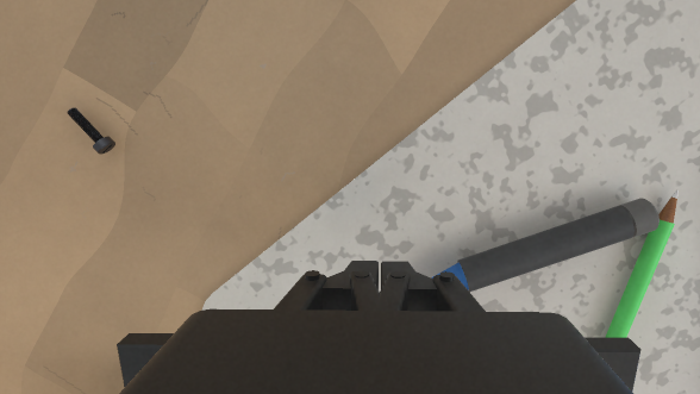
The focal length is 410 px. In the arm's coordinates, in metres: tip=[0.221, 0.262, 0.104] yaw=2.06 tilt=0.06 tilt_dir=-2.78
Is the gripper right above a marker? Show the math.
Marker: at (556, 244)
Where the gripper would land: (379, 258)
Gap right in the picture ≈ 0.070 m
Gap up in the picture ≈ 0.010 m
Picture right, in the arm's axes = (cos(yaw), sin(yaw)) = (cos(2.06), sin(2.06)) = (-0.470, 0.883)
Picture up, in the arm's axes = (-sin(yaw), cos(yaw)) = (-0.883, -0.470)
Move = gap right * picture right + gap up * picture up = 0.070 * (-0.470, 0.883) + 0.010 * (-0.883, -0.470) = (-0.042, 0.057) m
Target = tip + move = (0.221, 0.262) + (-0.042, 0.057) = (0.179, 0.319) m
Distance to move = sqrt((-0.042)^2 + 0.057^2) = 0.071 m
Lined up (within 0.02 m)? 0.071 >= 0.02, so no
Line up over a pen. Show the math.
Pen: at (643, 271)
Where the gripper would land: (379, 258)
Gap right in the picture ≈ 0.111 m
Gap up in the picture ≈ -0.004 m
Picture right, in the arm's axes = (cos(yaw), sin(yaw)) = (cos(2.06), sin(2.06)) = (-0.470, 0.883)
Picture up, in the arm's axes = (-sin(yaw), cos(yaw)) = (-0.883, -0.470)
Move = gap right * picture right + gap up * picture up = 0.111 * (-0.470, 0.883) + (-0.004) * (-0.883, -0.470) = (-0.049, 0.100) m
Target = tip + move = (0.221, 0.262) + (-0.049, 0.100) = (0.172, 0.362) m
Distance to move = sqrt((-0.049)^2 + 0.100^2) = 0.111 m
Lined up already (within 0.02 m)? 0.111 >= 0.02, so no
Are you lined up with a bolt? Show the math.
Bolt: at (92, 132)
Where the gripper would land: (379, 258)
Gap right in the picture ≈ -0.115 m
Gap up in the picture ≈ 0.052 m
Picture right, in the arm's axes = (cos(yaw), sin(yaw)) = (cos(2.06), sin(2.06)) = (-0.470, 0.883)
Picture up, in the arm's axes = (-sin(yaw), cos(yaw)) = (-0.883, -0.470)
Move = gap right * picture right + gap up * picture up = -0.115 * (-0.470, 0.883) + 0.052 * (-0.883, -0.470) = (0.008, -0.126) m
Target = tip + move = (0.221, 0.262) + (0.008, -0.126) = (0.229, 0.136) m
Distance to move = sqrt(0.008^2 + (-0.126)^2) = 0.126 m
Lined up (within 0.02 m)? 0.126 >= 0.02, so no
